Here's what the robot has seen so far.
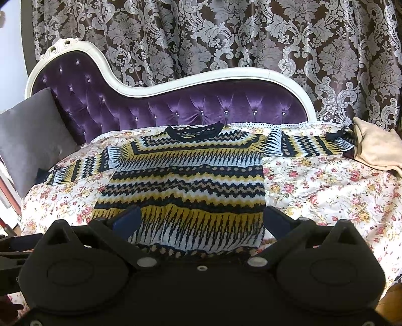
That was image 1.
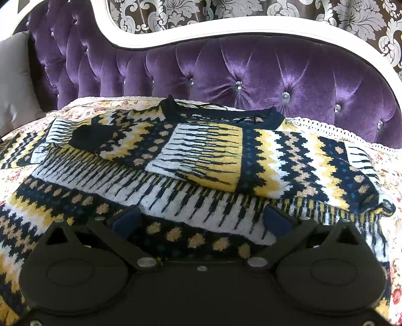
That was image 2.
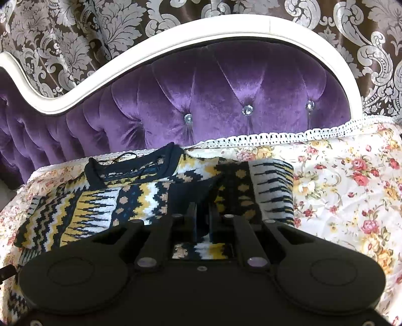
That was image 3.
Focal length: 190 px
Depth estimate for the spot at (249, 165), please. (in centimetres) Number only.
21.5
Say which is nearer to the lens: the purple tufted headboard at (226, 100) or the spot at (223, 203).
spot at (223, 203)
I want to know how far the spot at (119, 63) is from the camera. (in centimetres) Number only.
28.1
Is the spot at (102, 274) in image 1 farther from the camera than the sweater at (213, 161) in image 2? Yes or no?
No
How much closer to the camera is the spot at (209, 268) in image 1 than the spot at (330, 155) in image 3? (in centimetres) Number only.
16.2
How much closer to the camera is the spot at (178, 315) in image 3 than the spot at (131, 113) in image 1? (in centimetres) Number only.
68.3
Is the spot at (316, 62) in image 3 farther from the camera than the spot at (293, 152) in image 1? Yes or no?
No
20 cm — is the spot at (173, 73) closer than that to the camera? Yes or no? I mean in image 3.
No
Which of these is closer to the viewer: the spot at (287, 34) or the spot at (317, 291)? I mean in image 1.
spot at (317, 291)
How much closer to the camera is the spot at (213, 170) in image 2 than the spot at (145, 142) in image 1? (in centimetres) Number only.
42.9
